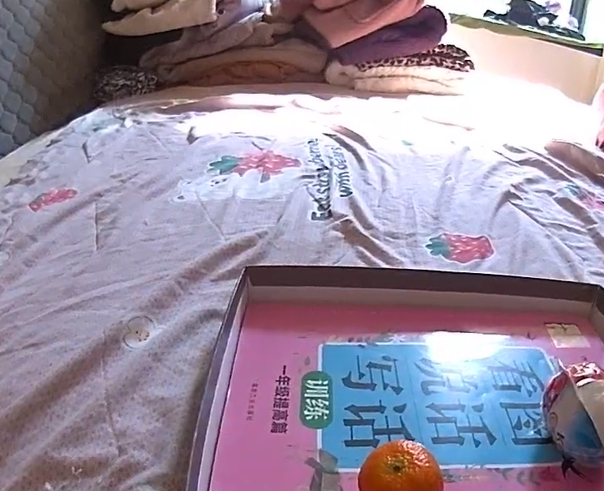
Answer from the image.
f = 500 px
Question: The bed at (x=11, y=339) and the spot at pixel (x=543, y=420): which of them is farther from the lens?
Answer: The bed at (x=11, y=339) is the more distant one.

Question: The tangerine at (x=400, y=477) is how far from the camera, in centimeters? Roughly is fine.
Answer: Roughly 21 cm from the viewpoint.

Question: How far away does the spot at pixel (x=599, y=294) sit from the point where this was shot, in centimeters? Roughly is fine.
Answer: I'd say 37 cm.

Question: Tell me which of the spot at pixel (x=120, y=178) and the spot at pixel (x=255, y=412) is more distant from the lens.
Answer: The spot at pixel (x=120, y=178) sits farther back.

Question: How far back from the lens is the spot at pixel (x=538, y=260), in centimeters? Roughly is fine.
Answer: Depth: 47 cm.

